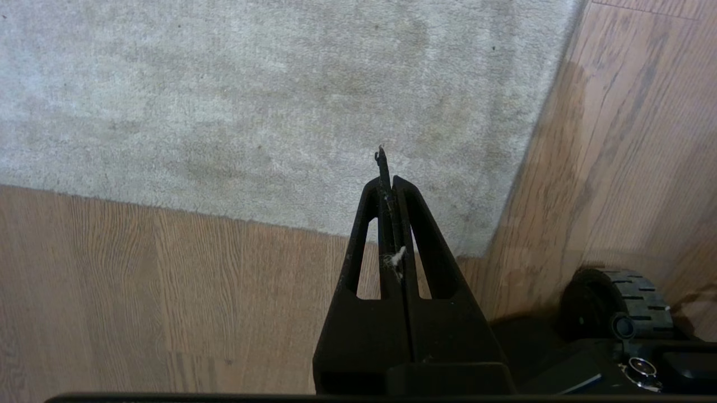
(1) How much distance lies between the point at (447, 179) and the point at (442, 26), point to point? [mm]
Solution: Approximately 184 millimetres.
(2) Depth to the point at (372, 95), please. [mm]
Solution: Approximately 443 millimetres.
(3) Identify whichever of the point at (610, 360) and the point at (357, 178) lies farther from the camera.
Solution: The point at (357, 178).
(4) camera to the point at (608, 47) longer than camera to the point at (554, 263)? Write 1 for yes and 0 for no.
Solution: 0
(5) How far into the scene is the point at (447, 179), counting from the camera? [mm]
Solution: Approximately 477 millimetres.
